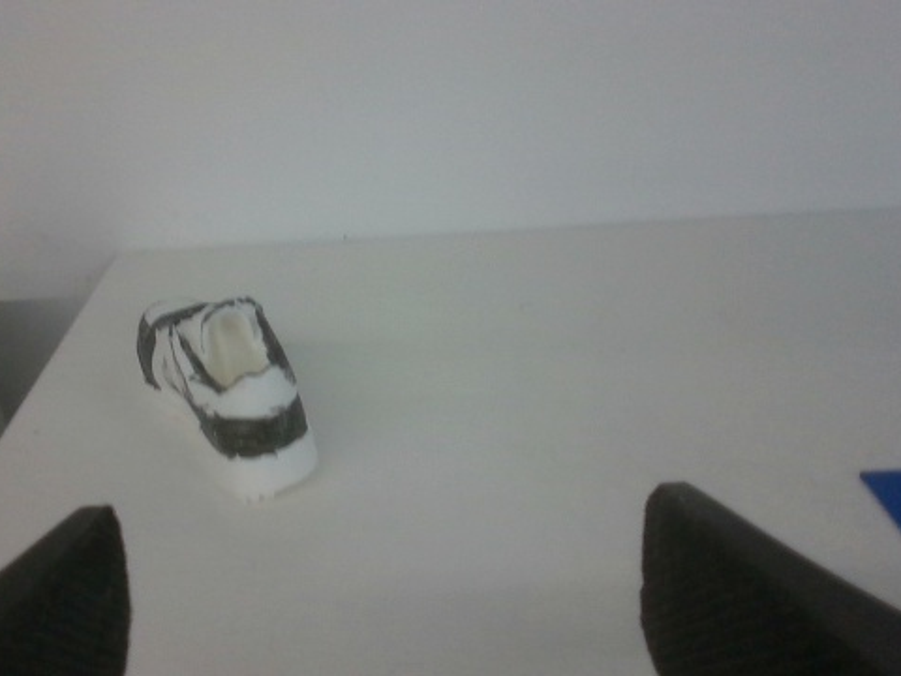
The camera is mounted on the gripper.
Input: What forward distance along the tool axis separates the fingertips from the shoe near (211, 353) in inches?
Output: Roughly 10.1 inches.
